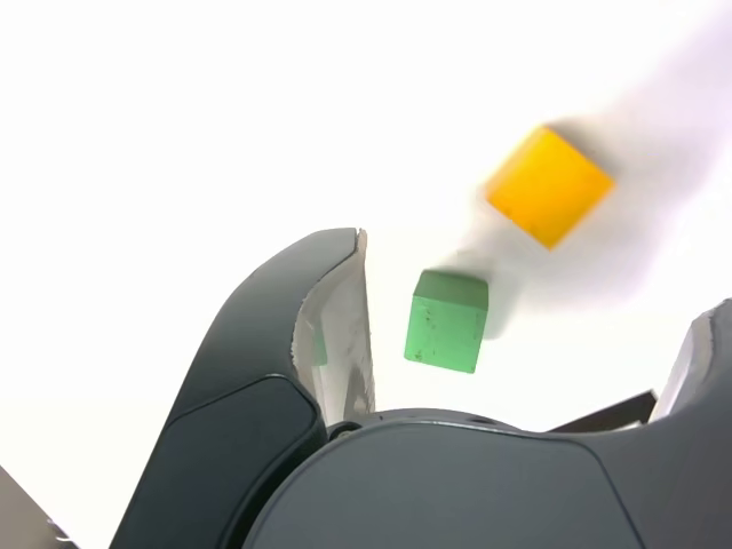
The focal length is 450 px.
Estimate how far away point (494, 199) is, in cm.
21.0
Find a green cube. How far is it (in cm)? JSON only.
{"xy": [445, 320], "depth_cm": 23.9}
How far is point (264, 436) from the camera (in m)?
0.07
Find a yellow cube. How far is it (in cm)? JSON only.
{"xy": [547, 187], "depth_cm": 20.3}
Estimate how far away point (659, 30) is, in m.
0.20
